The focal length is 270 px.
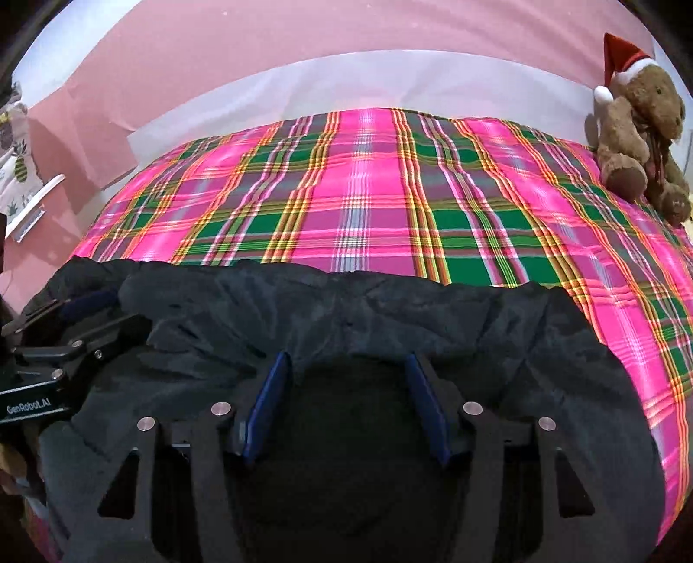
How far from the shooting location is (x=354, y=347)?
13.7 cm

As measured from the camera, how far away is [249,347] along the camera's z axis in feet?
0.458

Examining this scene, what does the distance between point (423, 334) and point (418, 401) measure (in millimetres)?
43

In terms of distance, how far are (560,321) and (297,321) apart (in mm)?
162

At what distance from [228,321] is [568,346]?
204 millimetres

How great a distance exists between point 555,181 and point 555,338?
361 mm

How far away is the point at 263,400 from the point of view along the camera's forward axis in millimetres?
87

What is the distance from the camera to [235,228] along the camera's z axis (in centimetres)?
28.9

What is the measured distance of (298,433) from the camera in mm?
103

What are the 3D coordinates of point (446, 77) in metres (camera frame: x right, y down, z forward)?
(0.225, -0.473, 0.419)

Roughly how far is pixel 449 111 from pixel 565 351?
23.44 inches

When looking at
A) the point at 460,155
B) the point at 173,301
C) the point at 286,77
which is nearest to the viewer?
the point at 173,301

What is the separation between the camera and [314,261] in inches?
9.36

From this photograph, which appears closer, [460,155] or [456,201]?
[456,201]

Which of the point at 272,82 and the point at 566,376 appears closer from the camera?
the point at 566,376

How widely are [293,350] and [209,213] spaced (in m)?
0.282

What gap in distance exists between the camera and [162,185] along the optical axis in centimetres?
41.6

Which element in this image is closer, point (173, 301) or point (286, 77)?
point (173, 301)

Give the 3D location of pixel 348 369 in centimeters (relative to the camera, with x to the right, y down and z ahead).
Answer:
(0.2, 4.0, 13.2)

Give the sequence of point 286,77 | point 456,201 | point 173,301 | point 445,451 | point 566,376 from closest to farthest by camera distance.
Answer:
point 445,451
point 566,376
point 173,301
point 456,201
point 286,77

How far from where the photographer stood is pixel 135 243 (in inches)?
12.30

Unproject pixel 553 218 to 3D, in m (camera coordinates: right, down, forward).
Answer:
(0.259, -0.089, 0.248)

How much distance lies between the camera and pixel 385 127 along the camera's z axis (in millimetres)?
440
